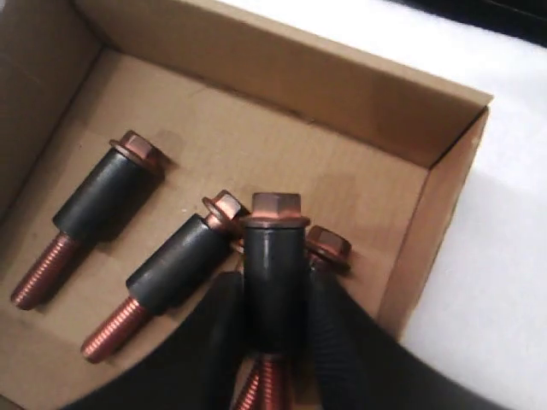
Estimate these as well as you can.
Give me the depth of the spot at (477, 220). (in m) 0.171 m
How far back from the lens is the box floor at (257, 145), in m? 0.186 m
Depth reading at the spot at (367, 30), in m? 0.197 m
I'd like the distance from the camera to the spot at (62, 335). (in m) 0.172 m
Tell me the distance from the viewpoint to the spot at (526, 249). (in m) 0.165 m
i need the depth for the spot at (97, 220)
(in m) 0.169 m
The spot at (49, 272) or the spot at (401, 19), which one's closer? the spot at (49, 272)
